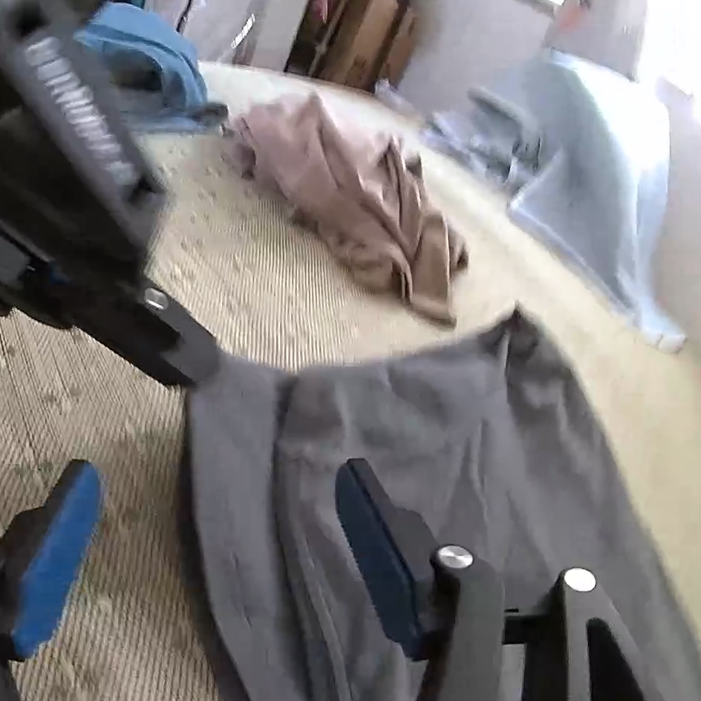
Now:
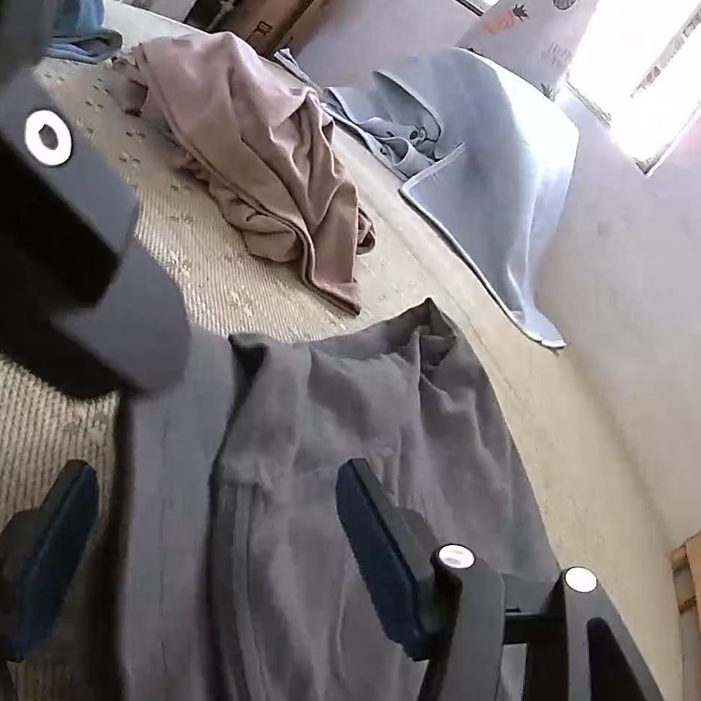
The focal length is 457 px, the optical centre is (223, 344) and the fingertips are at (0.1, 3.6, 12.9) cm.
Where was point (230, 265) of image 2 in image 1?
[340, 295]
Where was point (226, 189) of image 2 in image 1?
[332, 232]
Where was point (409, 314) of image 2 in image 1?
[499, 319]
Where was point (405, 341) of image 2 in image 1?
[495, 344]
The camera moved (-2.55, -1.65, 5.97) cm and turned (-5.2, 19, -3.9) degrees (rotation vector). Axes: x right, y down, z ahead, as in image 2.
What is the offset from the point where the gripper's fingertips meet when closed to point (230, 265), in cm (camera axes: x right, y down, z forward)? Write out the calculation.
Same point in image 1: (340, 295)
Lens distortion: too large to triangulate
Depth by eye ≈ 26.8 cm
Right of the camera = (x - centre x) · depth / focal length = (230 - 223) · 26.8 / 457 = 0.4 cm
Down from the camera = (y - centre y) · depth / focal length = (265 - 344) · 26.8 / 457 = -4.6 cm
From the fingertips = (right, down, depth) - fingertips = (0.4, -4.6, 26.8) - (0.1, 3.6, 12.9) = (0.3, -8.2, 13.9) cm
Would closing now pinch that exact spot? no
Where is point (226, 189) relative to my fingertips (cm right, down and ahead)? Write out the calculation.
Same point in image 1: (332, 232)
Lens distortion: too large to triangulate
Depth by eye ≈ 29.8 cm
Right of the camera ≈ 0.3 cm
Down from the camera ≈ -10.5 cm
From the fingertips = (right, down, depth) - fingertips = (0.3, -10.5, 29.8) - (0.1, 3.6, 12.9) = (0.2, -14.1, 16.9) cm
Would closing now pinch that exact spot? no
